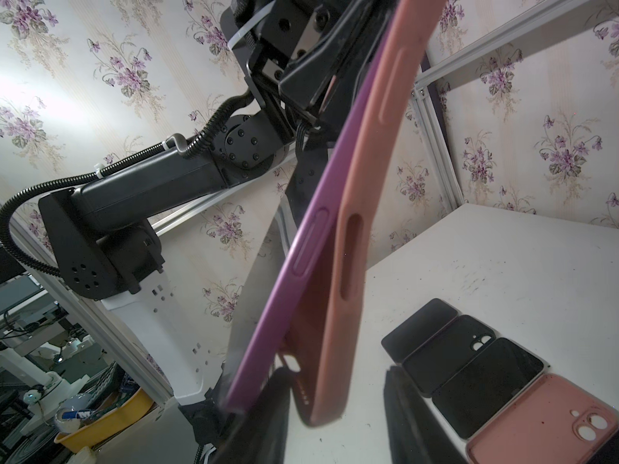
Could you estimate how far point (530,268) is from the camera? (Unit: cm)
46 centimetres.
camera to point (34,413) distance pls
(Unit: cm)
105 centimetres.
From point (34,413), how far is point (509,409)? (Unit: cm)
149 centimetres.
What's the distance to point (591,253) from the camera position? (Unit: cm)
41 centimetres.
